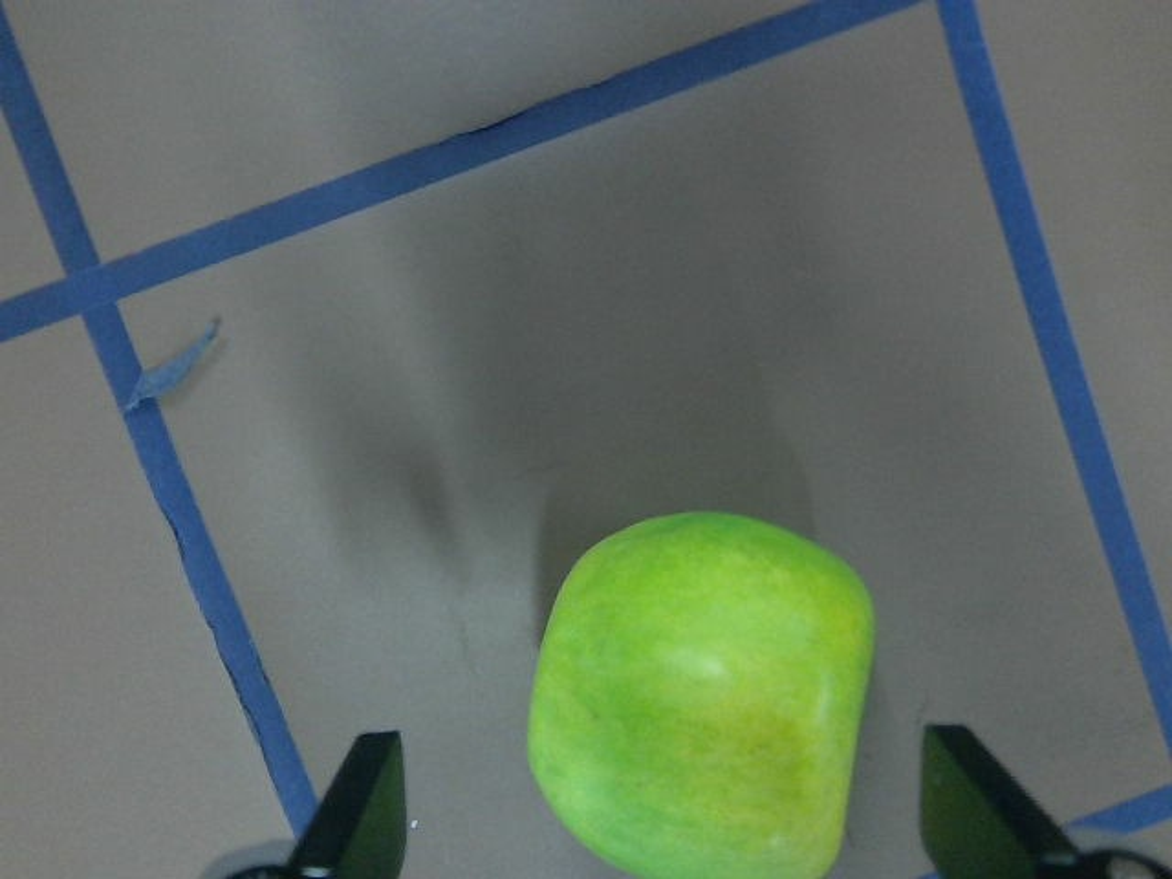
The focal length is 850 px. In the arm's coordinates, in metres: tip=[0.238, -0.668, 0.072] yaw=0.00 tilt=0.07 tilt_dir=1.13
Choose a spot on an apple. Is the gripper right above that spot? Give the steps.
Apple: pixel (709, 640)
Where the gripper would land: (650, 721)
Error right in the image ≈ 0.013 m
Error up in the image ≈ 0.015 m
Image right, in the arm's axes = (cos(yaw), sin(yaw)) = (cos(0.00), sin(0.00)) = (1.000, 0.000)
Image up, in the arm's axes = (-sin(yaw), cos(yaw)) = (0.000, 1.000)
Move = error right × image right + error up × image up = 0.013 × (1.000, 0.000) + 0.015 × (0.000, 1.000) = (0.013, 0.015) m
Target = tip + move = (0.238, -0.668) + (0.013, 0.015) = (0.251, -0.653) m
Length of the move = √(0.013² + 0.015²) = 0.01985 m
Lined up (within 0.02 m)? 0.01985 < 0.02, so yes
